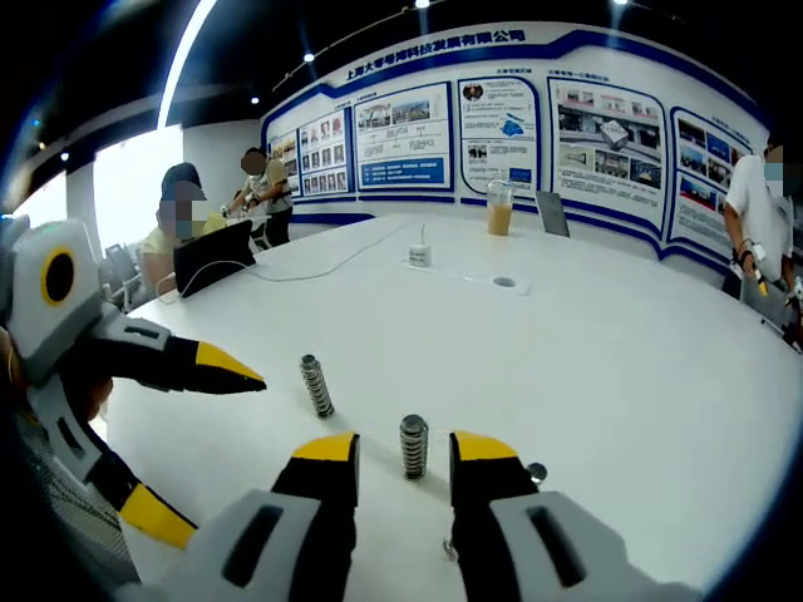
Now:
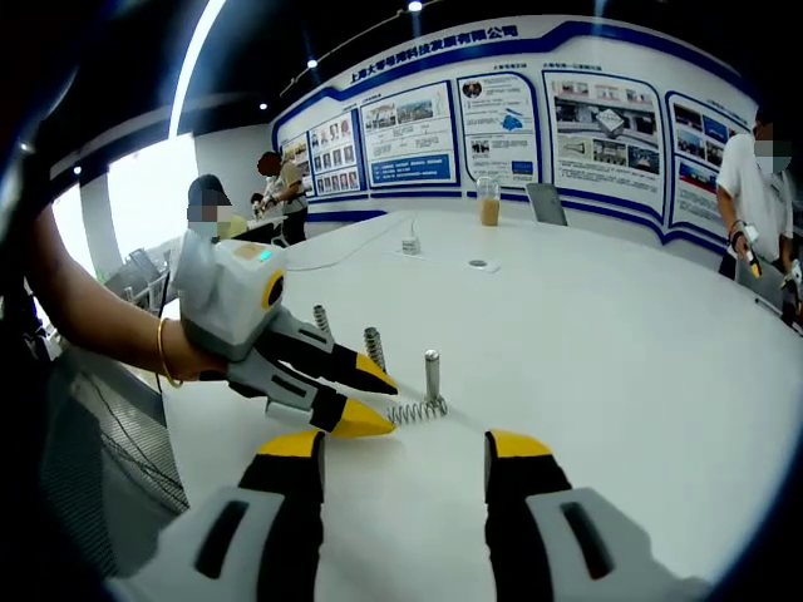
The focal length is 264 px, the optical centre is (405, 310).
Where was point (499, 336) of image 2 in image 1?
[565, 391]
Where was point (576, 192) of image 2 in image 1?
[575, 203]
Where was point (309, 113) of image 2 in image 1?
[301, 110]
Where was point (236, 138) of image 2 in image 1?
[225, 132]
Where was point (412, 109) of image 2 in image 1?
[408, 110]
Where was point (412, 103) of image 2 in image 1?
[408, 103]
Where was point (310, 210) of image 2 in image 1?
[295, 210]
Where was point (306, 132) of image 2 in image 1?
[296, 129]
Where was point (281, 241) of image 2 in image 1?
[264, 242]
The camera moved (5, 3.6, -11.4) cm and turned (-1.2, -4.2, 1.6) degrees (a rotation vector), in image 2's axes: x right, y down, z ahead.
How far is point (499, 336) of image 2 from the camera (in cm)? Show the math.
Match in image 1: (565, 391)
Lens distortion: too large to triangulate
Estimated depth ≈ 31.2 cm
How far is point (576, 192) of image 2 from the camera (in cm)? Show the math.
Match in image 1: (575, 203)
Lens distortion: too large to triangulate
Estimated depth ≈ 157.7 cm
